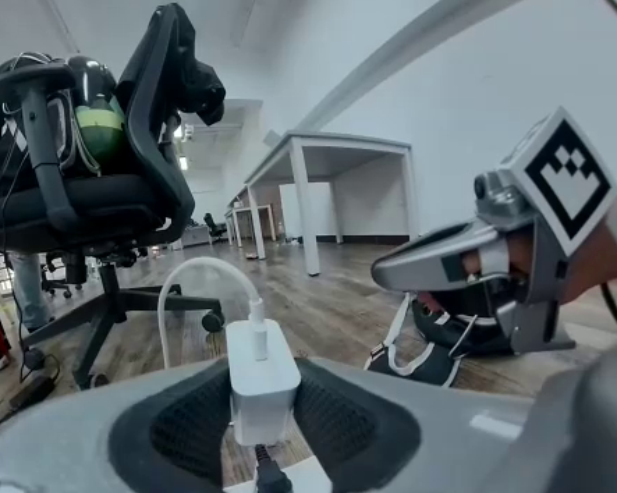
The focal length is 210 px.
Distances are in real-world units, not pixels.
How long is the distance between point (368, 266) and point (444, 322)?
806mm

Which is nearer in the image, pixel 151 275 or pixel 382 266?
pixel 382 266

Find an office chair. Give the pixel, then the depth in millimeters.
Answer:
(95,194), 283 millimeters

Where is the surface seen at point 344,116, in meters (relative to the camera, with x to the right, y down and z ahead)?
(0.395, -1.274, 1.942)

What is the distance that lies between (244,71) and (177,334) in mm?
3475

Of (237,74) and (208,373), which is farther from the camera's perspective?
(237,74)

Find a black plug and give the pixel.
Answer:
(270, 479)

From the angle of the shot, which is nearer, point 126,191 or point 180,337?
point 126,191

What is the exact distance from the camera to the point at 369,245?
195.2 cm

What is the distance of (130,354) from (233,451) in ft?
1.456

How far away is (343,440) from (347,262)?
1323 mm

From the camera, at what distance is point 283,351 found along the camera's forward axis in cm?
9.4

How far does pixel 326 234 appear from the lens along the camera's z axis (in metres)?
2.591

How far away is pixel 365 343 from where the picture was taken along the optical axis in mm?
456

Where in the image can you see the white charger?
(261, 376)

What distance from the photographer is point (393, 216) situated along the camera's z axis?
1.745m

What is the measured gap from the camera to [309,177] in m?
2.044

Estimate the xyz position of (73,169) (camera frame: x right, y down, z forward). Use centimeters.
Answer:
(-49.4, -18.5, 26.7)

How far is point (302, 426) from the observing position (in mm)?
81

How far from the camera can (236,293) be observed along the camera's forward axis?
3.060 ft
